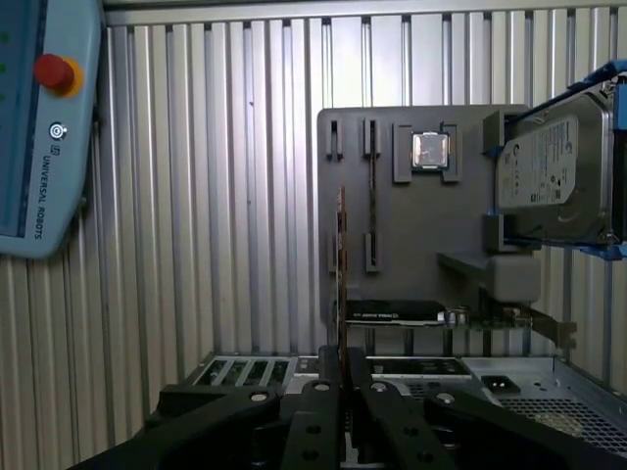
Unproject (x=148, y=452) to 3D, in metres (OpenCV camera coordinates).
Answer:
(-0.034, 0.044, 0.079)

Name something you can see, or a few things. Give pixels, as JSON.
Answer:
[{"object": "ram", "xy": [341, 255]}]

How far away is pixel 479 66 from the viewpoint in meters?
0.374

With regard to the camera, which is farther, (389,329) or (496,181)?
(389,329)

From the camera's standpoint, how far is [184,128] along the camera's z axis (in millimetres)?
389

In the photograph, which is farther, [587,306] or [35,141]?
[587,306]

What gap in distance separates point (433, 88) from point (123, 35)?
315 mm

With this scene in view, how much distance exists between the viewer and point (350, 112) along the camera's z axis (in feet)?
1.236

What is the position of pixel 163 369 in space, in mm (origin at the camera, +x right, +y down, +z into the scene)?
(-157, 136, 401)

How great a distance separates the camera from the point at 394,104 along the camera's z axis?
37.9cm

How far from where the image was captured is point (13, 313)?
1.345ft

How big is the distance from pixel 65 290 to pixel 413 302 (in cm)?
35.8

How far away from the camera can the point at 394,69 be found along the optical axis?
378mm

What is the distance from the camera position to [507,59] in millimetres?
373

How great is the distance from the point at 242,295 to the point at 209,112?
188mm

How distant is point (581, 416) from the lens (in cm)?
29.8

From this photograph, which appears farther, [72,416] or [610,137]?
[72,416]

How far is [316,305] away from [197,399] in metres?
0.159
